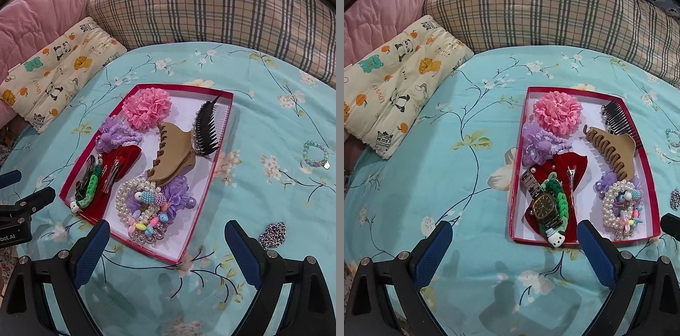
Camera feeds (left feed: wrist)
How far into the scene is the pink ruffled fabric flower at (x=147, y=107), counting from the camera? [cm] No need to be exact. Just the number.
26

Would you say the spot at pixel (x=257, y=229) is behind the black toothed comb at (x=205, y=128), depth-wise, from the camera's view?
no

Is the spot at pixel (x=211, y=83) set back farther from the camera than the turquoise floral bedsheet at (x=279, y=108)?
yes

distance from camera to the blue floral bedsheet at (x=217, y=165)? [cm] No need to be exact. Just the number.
21

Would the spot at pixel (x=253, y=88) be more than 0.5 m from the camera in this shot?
no

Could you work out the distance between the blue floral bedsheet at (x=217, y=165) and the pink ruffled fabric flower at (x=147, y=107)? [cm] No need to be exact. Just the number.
15

